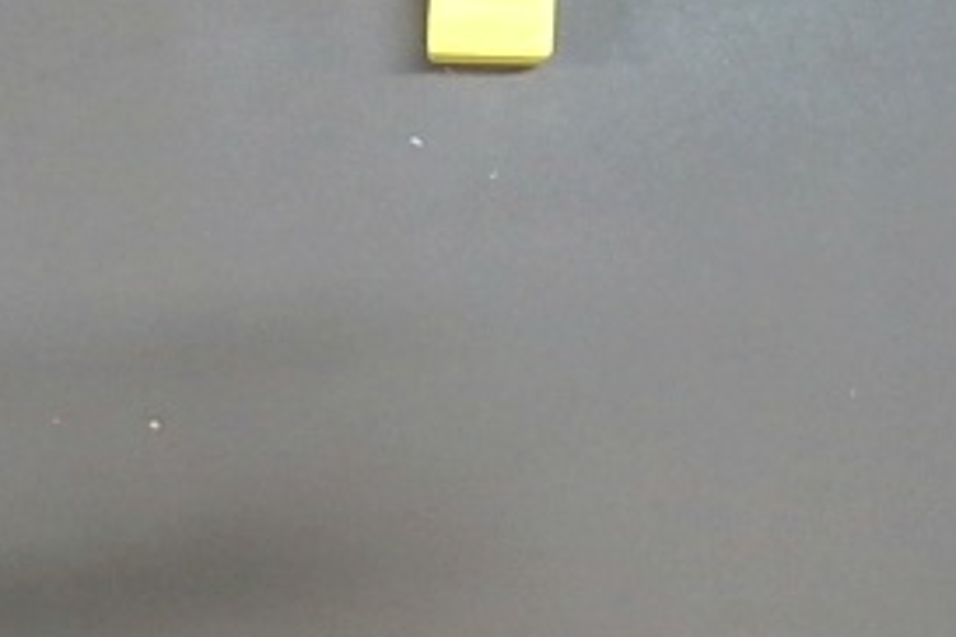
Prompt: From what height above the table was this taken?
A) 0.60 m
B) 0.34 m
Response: A

